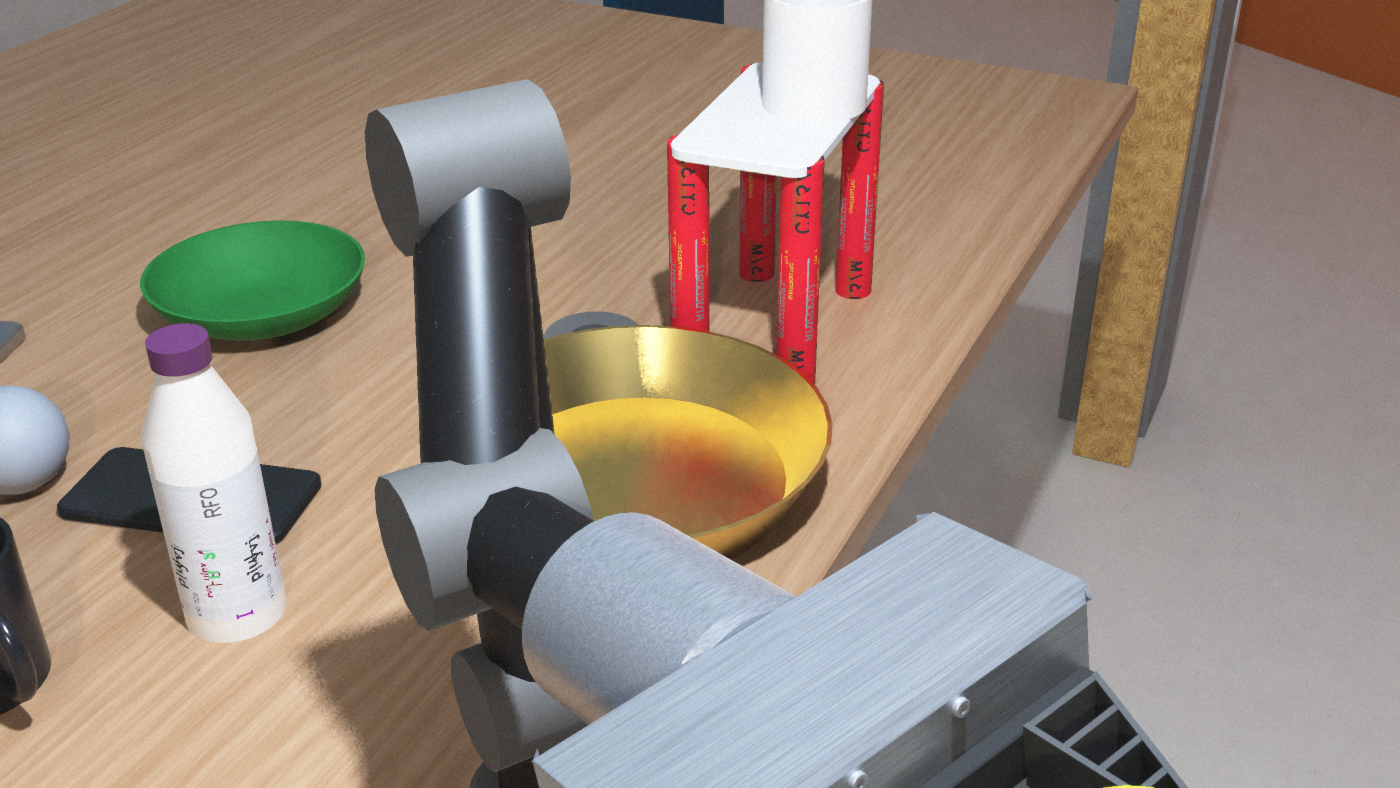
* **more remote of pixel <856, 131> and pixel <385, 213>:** pixel <856, 131>
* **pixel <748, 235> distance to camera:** 115cm
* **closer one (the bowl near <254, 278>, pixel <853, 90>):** pixel <853, 90>
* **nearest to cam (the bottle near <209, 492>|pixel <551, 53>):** the bottle near <209, 492>
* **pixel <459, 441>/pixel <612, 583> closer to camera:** pixel <612, 583>
